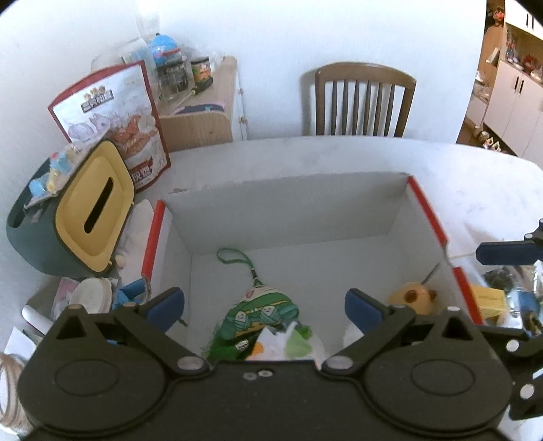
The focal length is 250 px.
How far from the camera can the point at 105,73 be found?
26.4cm

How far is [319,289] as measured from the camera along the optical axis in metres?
0.28

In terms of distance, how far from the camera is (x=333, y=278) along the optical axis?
29.2 cm

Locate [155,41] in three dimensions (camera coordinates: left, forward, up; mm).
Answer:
(388, 641, 667)

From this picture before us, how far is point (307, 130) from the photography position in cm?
113.7

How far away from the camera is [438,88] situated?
912 mm

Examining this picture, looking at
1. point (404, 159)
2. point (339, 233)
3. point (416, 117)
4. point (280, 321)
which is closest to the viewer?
point (280, 321)

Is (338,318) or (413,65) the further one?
(413,65)

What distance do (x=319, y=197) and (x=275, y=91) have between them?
90.9 centimetres

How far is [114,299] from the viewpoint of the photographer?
266 millimetres

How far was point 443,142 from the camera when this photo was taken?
18.33 inches

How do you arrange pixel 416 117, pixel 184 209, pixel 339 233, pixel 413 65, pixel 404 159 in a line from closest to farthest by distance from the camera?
pixel 184 209
pixel 339 233
pixel 404 159
pixel 413 65
pixel 416 117

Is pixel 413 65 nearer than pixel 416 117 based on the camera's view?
Yes

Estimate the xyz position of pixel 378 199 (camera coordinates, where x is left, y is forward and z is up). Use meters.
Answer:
(-0.129, 0.269, 0.037)

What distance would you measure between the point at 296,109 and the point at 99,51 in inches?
33.49

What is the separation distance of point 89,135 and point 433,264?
0.49m

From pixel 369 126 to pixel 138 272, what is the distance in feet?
3.60

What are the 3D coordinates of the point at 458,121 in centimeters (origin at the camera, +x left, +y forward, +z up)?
(-111.0, 104.7, 63.9)

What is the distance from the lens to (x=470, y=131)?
1.89 m

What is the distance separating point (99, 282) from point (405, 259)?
1.250ft

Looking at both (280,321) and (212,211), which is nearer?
(280,321)

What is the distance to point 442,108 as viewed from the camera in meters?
1.00

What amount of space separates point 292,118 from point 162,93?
638 mm
